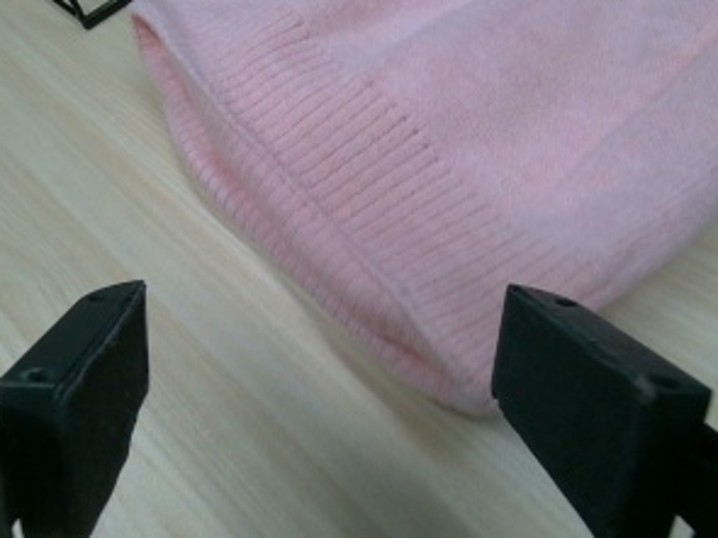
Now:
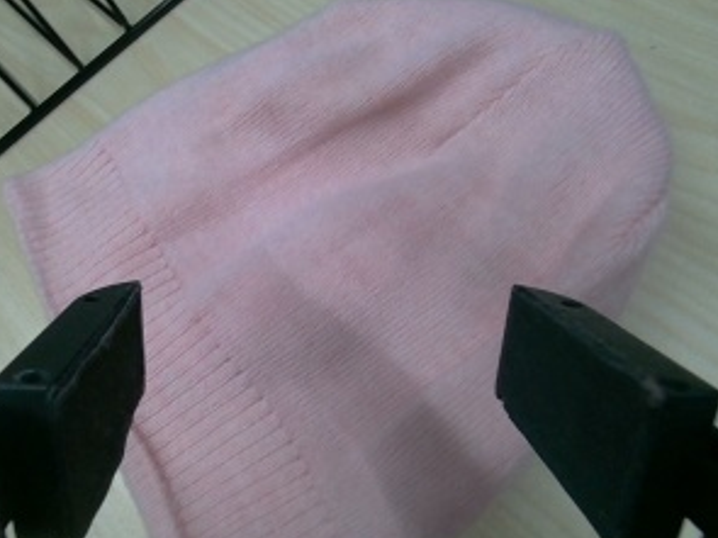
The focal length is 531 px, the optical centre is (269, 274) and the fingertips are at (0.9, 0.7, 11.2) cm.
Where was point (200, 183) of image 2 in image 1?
out of view
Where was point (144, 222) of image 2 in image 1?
[299, 14]
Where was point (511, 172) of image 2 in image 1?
out of view
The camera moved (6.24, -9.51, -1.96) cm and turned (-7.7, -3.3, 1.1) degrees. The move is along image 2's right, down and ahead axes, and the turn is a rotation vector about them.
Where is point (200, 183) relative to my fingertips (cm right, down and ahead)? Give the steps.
Match in image 1: out of view, so can't triangulate
Depth by eye ≈ 19.3 cm
Right of the camera = (x - centre x) · depth / focal length = (200 - 269) · 19.3 / 531 = -2.5 cm
Down from the camera = (y - centre y) · depth / focal length = (183 - 274) · 19.3 / 531 = -3.3 cm
Offset = (right, down, depth) - fingertips = (-2.5, -3.3, 19.3) - (0.9, 0.7, 11.2) = (-3.4, -4.0, 8.1) cm
Between the fingers? no
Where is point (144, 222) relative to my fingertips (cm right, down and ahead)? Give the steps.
Match in image 1: (299, 14)
Lens distortion: small
Corrected for the turn = (299, 14) rotated by (7.7, 3.3, -1.1) degrees = (327, -84)
Shift in y = -84 - 222 = -306 px
Pixels from centre = -84 - 274 = -358 px
Depth = (focal length · move down - pixels from centre · move ahead) / shift = (531 · (-9.51) - (-358) · (-1.96)) / (-306) = (-5049.81 - 701.68) / (-306) = -5751.49 / (-306) = 18.8 cm
Right of the camera = (x - centre x) · depth / focal length = (144 - 269) · 18.8 / 531 = -4.4 cm
Down from the camera = (y - centre y) · depth / focal length = (222 - 274) · 18.8 / 531 = -1.8 cm
Offset = (right, down, depth) - fingertips = (-4.4, -1.8, 18.8) - (0.9, 0.7, 11.2) = (-5.3, -2.5, 7.6) cm
Between the fingers? no
